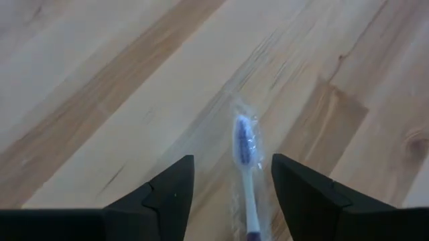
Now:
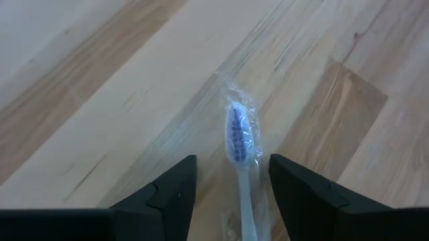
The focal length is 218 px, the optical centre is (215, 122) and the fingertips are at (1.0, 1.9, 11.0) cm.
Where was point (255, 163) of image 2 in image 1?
[258, 165]
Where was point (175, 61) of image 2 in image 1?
[187, 80]
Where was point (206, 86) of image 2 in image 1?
[214, 101]
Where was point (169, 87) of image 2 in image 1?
[182, 102]
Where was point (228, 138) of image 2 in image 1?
[235, 145]
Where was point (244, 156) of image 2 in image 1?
[249, 160]
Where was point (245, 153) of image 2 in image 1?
[250, 158]
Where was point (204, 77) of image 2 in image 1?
[211, 93]
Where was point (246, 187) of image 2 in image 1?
[250, 187]
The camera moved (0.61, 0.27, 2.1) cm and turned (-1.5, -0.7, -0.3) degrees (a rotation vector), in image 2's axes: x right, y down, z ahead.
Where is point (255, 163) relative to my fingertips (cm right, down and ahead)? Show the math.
Match in image 1: (258, 165)
Lens distortion: small
With the camera's turn undone = (258, 165) rotated by (1.5, 0.7, 0.3) degrees = (260, 159)
Disparity in x = 260 − 255 = 5 px, too small to triangulate
Depth ≈ 11.1 cm
Right of the camera = (x − centre x) × depth / focal length = (255 − 215) × 11.1 / 218 = 2.0 cm
Down from the camera = (y − centre y) × depth / focal length = (163 − 122) × 11.1 / 218 = 2.1 cm
Offset = (right, down, depth) − fingertips = (2.0, 2.1, 11.1) − (1.0, 1.9, 11.0) = (1.0, 0.2, 0.1) cm
Between the fingers? yes
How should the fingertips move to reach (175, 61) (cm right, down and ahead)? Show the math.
Match in image 1: (187, 80)
Lens distortion: small
With the camera's turn undone = (187, 80) rotated by (1.5, 0.7, 0.3) degrees = (190, 74)
Disparity in x = 190 − 175 = 15 px
Pixels from centre = 190 − 215 = -25 px
Depth = (focal length × move right − pixels from centre × move ahead) / disparity = (218 × 0.61 − (-25) × 2.1) / 15 = (132.98 − (-52.5)) / 15 = 185.48 / 15 = 12.4 cm
Right of the camera = (x − centre x) × depth / focal length = (175 − 215) × 12.4 / 218 = -2.3 cm
Down from the camera = (y − centre y) × depth / focal length = (61 − 122) × 12.4 / 218 = -3.5 cm
Offset = (right, down, depth) − fingertips = (-2.3, -3.5, 12.4) − (1.0, 1.9, 11.0) = (-3.3, -5.4, 1.4) cm
Between the fingers? no
